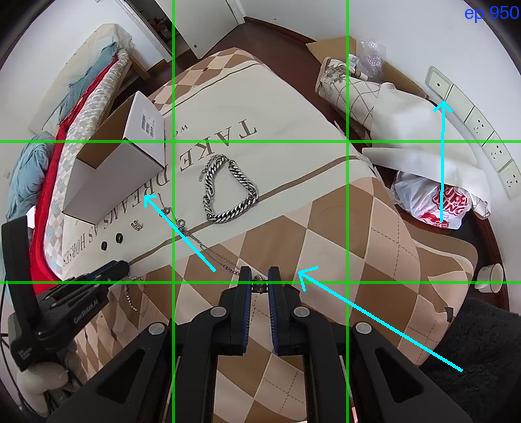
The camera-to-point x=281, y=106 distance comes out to 20 centimeters.
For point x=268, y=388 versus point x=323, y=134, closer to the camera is point x=268, y=388.
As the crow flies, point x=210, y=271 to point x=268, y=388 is 12 centimeters.
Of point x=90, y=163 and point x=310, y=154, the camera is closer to point x=310, y=154.
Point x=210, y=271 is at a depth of 17 centimeters.
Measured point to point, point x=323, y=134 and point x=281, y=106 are 6 centimeters apart.
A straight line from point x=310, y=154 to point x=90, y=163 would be 38 centimeters long.
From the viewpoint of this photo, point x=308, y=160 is 17 centimeters away.
